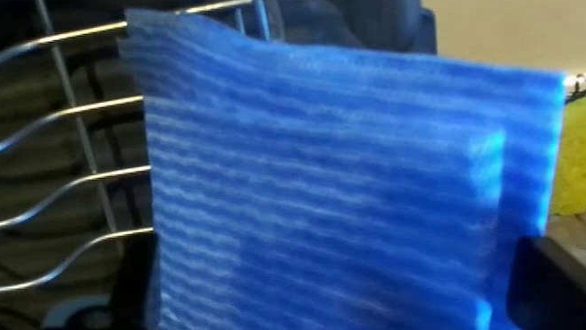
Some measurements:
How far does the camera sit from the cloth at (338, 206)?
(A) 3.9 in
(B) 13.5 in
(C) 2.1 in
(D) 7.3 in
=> (D)
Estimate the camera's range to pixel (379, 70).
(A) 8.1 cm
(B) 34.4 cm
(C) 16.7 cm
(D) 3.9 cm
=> (C)
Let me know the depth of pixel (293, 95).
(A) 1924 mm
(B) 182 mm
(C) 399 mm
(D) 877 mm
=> (B)
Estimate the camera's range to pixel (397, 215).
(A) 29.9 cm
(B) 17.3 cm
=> (B)
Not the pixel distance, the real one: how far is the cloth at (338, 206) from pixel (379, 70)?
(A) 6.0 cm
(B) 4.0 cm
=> (B)
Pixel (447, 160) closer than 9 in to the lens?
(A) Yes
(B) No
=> (A)
